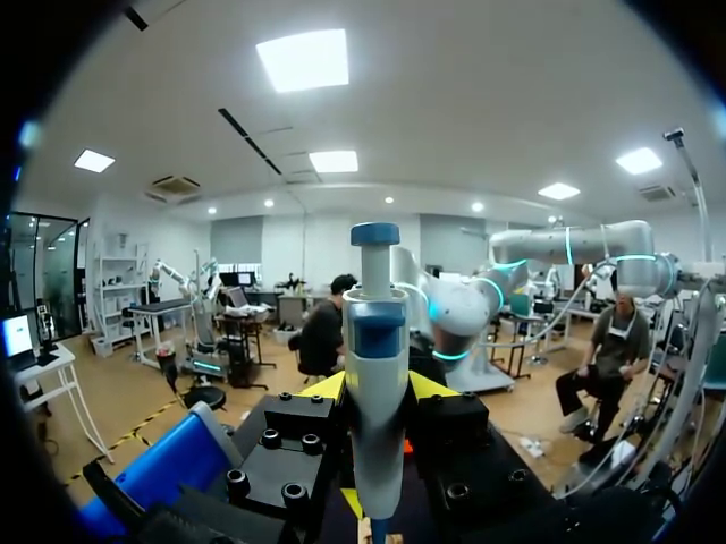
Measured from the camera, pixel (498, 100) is 4.6 feet away.
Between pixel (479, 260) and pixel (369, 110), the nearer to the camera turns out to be pixel (369, 110).
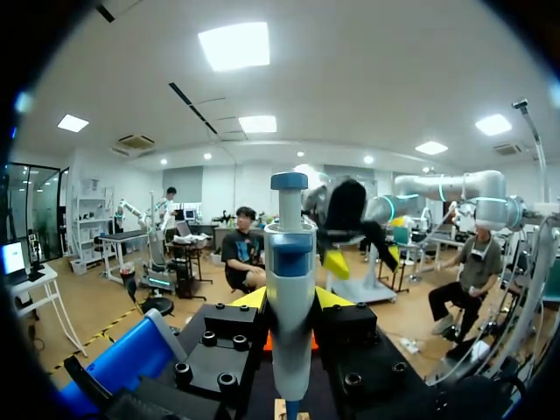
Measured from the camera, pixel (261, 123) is 9.2 feet away.
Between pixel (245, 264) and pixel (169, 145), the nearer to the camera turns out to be pixel (245, 264).
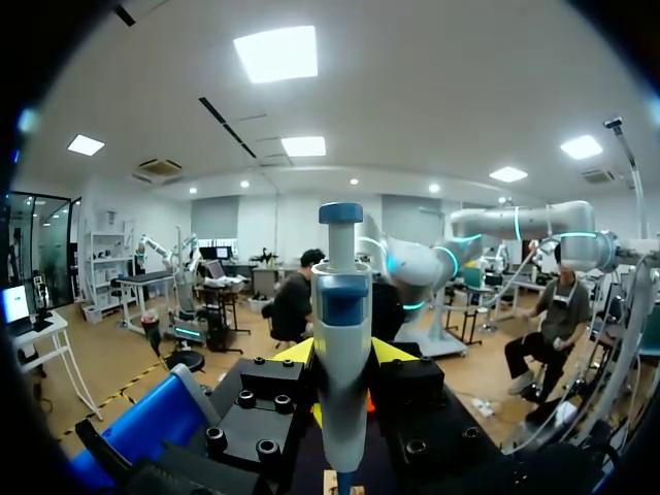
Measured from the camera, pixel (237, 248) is 17.1 feet away.
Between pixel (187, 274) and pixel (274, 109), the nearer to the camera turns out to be pixel (274, 109).
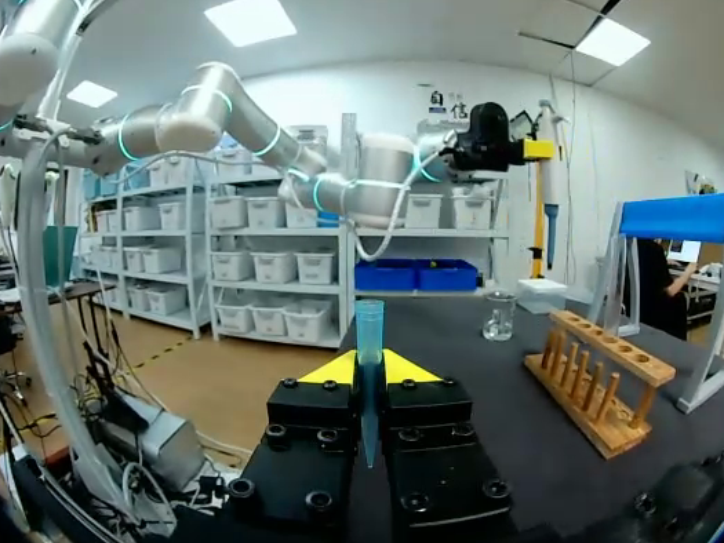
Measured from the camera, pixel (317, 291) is 6.9 feet away.
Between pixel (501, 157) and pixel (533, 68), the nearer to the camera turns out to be pixel (501, 157).
